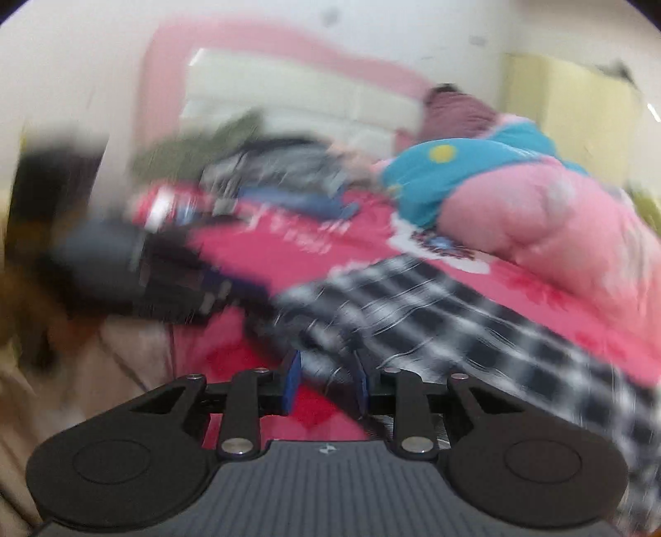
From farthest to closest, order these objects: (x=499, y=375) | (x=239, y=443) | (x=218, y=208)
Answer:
(x=218, y=208)
(x=499, y=375)
(x=239, y=443)

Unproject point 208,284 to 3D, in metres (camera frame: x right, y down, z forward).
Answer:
(-0.071, 0.001, 0.174)

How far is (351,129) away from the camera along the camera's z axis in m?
1.105

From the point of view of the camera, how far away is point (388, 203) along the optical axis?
722mm

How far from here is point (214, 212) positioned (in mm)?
508

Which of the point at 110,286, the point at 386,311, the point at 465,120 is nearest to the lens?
the point at 110,286

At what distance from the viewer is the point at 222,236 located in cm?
42.1

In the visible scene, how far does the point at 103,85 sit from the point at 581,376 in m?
1.198

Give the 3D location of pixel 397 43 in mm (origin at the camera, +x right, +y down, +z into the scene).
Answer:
(335, -1144, 1119)

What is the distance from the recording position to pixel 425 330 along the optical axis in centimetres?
27.0

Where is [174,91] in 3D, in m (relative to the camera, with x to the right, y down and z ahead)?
(-0.455, -0.571, 0.707)

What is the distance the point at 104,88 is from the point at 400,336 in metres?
1.020

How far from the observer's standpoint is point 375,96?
1.114 m

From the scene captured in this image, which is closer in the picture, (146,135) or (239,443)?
(239,443)

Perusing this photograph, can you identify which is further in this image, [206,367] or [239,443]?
[206,367]

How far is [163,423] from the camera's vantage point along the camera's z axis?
0.057m

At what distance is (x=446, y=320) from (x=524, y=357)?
90 mm

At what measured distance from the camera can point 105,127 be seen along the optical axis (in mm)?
657

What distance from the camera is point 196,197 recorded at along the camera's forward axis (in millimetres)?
569

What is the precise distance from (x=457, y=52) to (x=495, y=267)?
164.4 centimetres

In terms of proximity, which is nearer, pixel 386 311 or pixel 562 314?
pixel 386 311

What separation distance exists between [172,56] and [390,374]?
1032 millimetres

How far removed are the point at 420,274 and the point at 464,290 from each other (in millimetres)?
62
